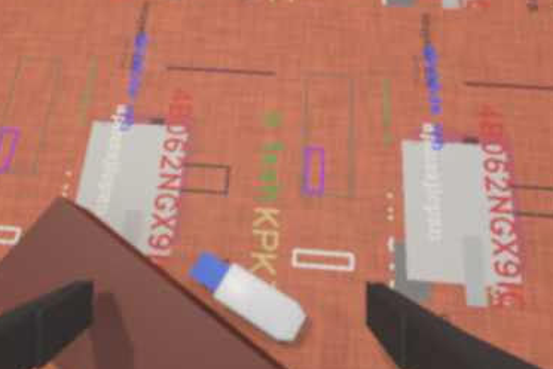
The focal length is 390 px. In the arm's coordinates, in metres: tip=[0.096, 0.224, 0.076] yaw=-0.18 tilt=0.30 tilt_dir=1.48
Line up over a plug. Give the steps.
Plug: pixel (250, 298)
Spot straight below the gripper: (233, 301)
Gap right in the image: about 0.008 m
Gap up in the image: about 0.001 m
Image right, in the arm's axes = (cos(yaw), sin(yaw)) = (cos(-0.18), sin(-0.18)) = (0.984, -0.179)
Image up, in the arm's axes = (-sin(yaw), cos(yaw)) = (0.179, 0.984)
Move = gap right * image right + gap up * image up = 0.008 * (0.984, -0.179) + 0.001 * (0.179, 0.984) = (0.008, 0.000) m
New position = tip + move = (0.096, 0.224) + (0.008, 0.000) = (0.104, 0.224) m
Length of the move = sqrt(0.008^2 + 0.000^2) = 0.008 m
Lined up before moving (within 0.02 m)? 0.008 < 0.02, so yes
